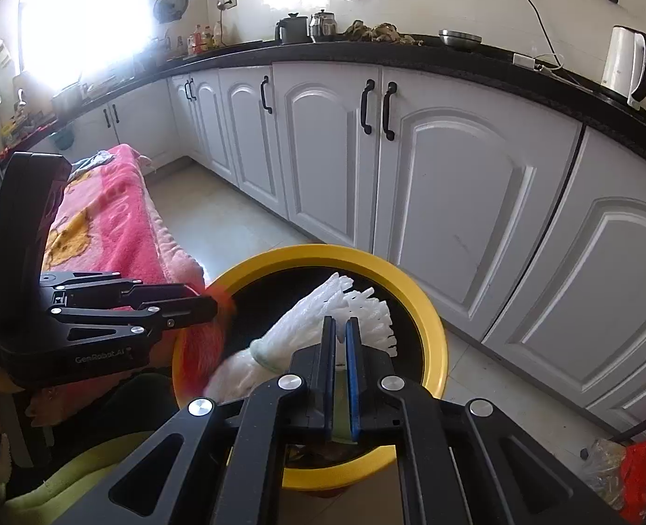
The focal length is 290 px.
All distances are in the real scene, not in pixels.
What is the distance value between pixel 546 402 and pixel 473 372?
0.26 metres

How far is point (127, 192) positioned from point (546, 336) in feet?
2.98

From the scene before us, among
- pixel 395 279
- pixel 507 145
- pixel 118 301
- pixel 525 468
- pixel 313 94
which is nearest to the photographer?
pixel 525 468

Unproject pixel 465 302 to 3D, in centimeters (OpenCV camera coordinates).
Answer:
(35.0, 10.1, 64.1)

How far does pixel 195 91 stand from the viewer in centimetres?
115.3

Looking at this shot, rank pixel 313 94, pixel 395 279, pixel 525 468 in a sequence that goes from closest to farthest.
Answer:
pixel 525 468 < pixel 395 279 < pixel 313 94

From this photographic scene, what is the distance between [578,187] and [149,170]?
83.74 inches

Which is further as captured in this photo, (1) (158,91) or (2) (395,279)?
(1) (158,91)

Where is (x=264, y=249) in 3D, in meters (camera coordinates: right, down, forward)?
(-0.239, -0.053, 1.143)

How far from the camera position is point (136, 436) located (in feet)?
0.70

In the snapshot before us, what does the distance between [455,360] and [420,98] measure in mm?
670

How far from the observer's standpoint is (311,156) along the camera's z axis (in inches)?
31.25

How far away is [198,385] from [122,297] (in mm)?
124

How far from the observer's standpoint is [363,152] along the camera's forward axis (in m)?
0.64

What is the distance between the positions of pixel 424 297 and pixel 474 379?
56.4 centimetres

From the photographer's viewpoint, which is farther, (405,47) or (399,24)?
(399,24)

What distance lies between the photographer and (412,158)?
54.6cm

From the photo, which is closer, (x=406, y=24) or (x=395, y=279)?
(x=395, y=279)

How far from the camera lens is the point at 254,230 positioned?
4.041 feet

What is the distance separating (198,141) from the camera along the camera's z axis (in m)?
1.44

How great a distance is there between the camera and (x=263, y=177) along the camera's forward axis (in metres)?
1.08

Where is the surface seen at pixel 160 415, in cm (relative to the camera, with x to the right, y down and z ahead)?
(-20.2, 18.7, 27.2)

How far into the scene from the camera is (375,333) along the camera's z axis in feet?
0.45
